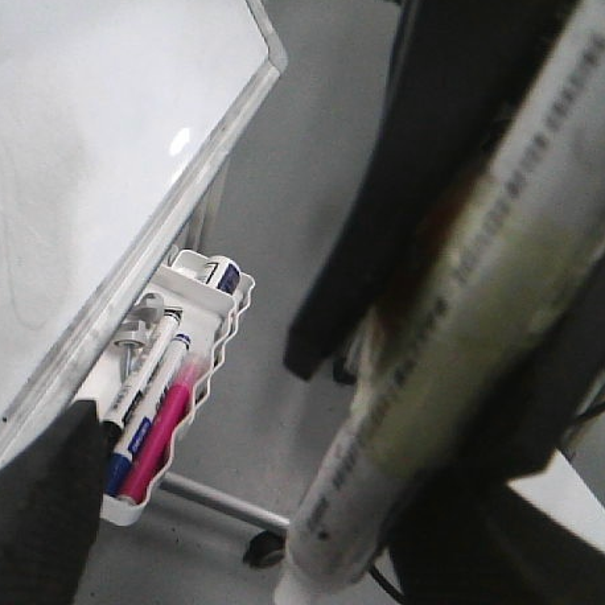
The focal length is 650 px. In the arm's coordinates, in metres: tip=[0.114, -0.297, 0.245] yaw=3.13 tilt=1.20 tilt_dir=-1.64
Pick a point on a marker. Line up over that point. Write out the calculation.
Marker: at (177, 396)
Spot straight below the gripper: (245, 446)
Offset right in the image ≈ 0.004 m
Offset up in the image ≈ 0.224 m
Image right, in the arm's axes = (cos(yaw), sin(yaw)) = (cos(3.13), sin(3.13)) = (-1.000, 0.012)
Image up, in the arm's axes = (-sin(yaw), cos(yaw)) = (-0.012, -1.000)
Move = offset right × image right + offset up × image up = 0.004 × (-1.000, 0.012) + 0.224 × (-0.012, -1.000) = (-0.007, -0.224) m
New position = tip + move = (0.114, -0.297) + (-0.007, -0.224) = (0.107, -0.521) m
Length of the move = √((-0.007)² + (-0.224)²) = 0.224 m
Lined up before moving (within 0.02 m)? 0.224 ≥ 0.02, so no
